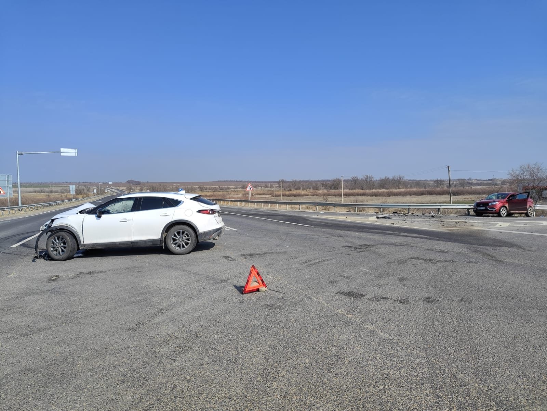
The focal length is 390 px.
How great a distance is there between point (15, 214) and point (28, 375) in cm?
3814

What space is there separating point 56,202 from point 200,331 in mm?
58631

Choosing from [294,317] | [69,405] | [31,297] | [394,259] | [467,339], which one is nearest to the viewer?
[69,405]

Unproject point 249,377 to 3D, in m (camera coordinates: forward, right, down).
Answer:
(3.77, -0.23, 1.64)

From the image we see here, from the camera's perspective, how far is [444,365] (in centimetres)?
395

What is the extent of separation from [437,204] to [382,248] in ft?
67.1

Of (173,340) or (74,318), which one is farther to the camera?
(74,318)

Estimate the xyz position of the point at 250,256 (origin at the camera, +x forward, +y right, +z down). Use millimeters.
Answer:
(10453, -614, 1342)

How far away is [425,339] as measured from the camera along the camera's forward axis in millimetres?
4617

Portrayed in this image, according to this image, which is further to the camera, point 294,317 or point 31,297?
point 31,297

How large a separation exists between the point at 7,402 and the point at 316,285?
195 inches

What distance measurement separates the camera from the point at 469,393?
3432 mm

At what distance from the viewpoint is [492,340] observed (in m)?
4.59

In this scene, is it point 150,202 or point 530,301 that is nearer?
point 530,301

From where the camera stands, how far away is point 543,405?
3256 mm

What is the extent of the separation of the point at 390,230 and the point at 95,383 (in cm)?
1538

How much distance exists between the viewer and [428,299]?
636 cm

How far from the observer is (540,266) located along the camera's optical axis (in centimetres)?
905

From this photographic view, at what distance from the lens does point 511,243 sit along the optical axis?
1307 cm

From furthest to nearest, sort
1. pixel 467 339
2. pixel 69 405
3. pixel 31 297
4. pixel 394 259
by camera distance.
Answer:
pixel 394 259, pixel 31 297, pixel 467 339, pixel 69 405

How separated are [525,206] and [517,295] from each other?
22.7m

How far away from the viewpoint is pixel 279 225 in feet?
63.8

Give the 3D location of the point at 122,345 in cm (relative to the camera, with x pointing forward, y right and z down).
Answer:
(457, -176, 163)
